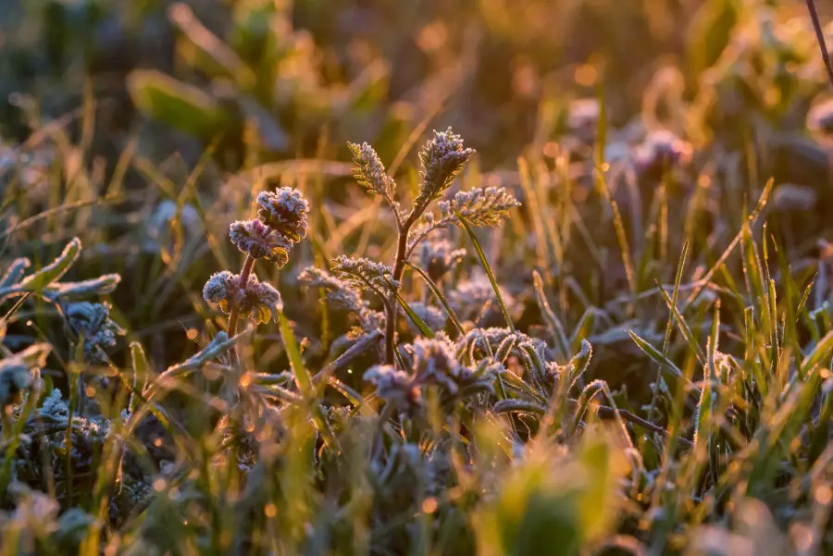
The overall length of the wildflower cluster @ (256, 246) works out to 3.6 centimetres.
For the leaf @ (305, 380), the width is 0.3 centimetres.
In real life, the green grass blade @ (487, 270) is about 3.1 centimetres long.
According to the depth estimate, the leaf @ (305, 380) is 30.3 centimetres from the camera.
